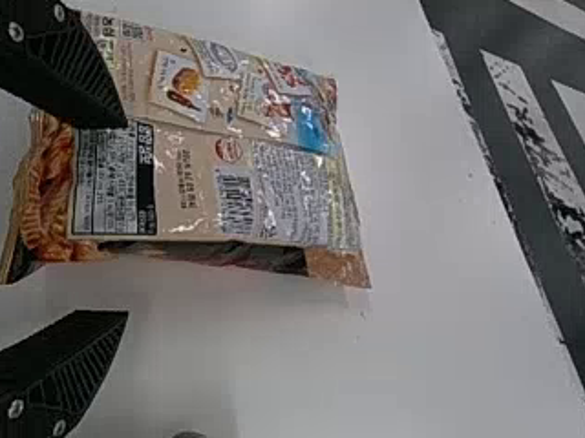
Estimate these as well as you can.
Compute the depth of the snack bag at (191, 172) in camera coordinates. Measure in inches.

Approximately 7.7 inches

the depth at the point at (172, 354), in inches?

Approximately 8.1 inches

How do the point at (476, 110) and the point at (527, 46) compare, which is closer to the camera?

The point at (476, 110)

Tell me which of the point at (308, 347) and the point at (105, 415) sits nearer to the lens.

The point at (105, 415)

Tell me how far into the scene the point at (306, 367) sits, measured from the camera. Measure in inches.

Approximately 9.4 inches

